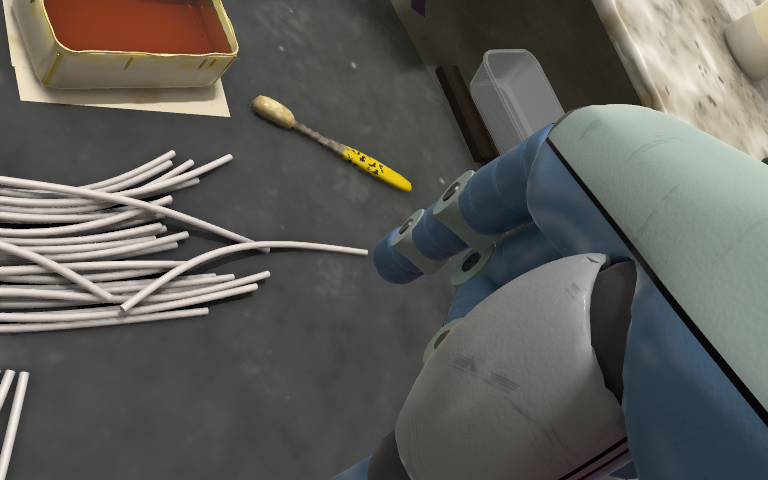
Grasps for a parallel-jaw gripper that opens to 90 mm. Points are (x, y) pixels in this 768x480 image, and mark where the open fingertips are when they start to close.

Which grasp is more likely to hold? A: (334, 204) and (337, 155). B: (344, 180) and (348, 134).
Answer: B

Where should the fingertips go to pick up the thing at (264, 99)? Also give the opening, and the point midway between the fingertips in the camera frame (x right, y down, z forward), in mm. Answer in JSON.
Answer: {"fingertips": [[332, 163], [335, 136]], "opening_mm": 34, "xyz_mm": [-48, -87, 657]}

